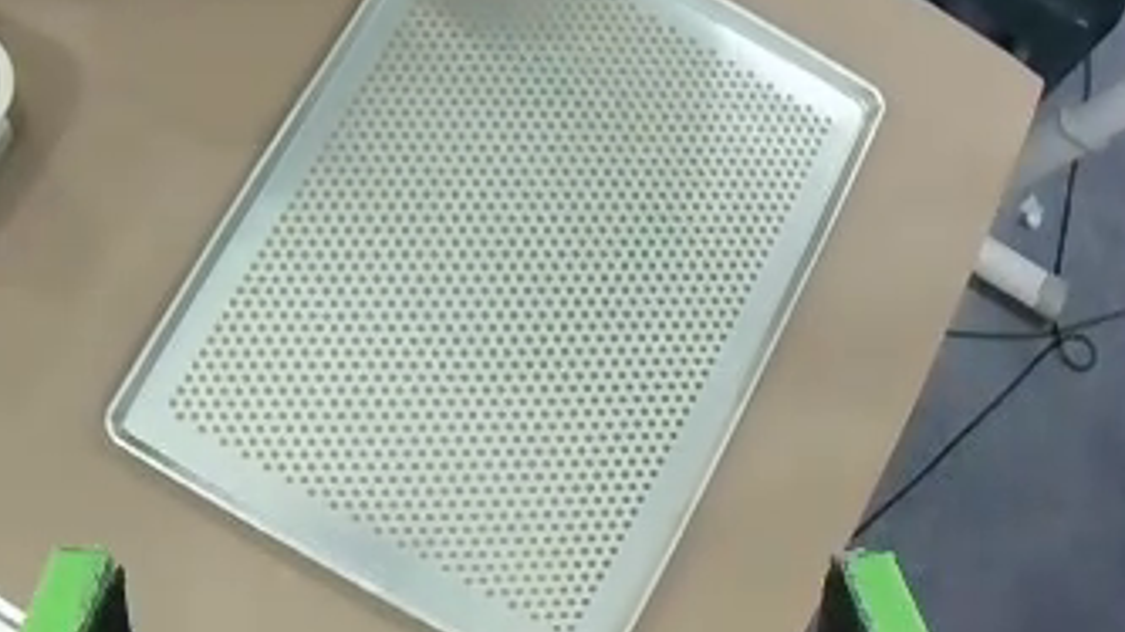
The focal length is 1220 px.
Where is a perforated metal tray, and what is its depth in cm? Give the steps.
Location: (471, 332)
Endpoints: (276, 142), (742, 408)
Span in the image = sqrt((742 - 276)^2 + (408 - 142)^2) = 537 px
Physical span ≈ 30.7 cm
Depth = focal length * physical span / span in the image = 1220 * 30.7 / 537 = 69.7 cm
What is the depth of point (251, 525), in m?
0.65
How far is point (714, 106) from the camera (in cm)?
72.1
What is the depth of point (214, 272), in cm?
67.3
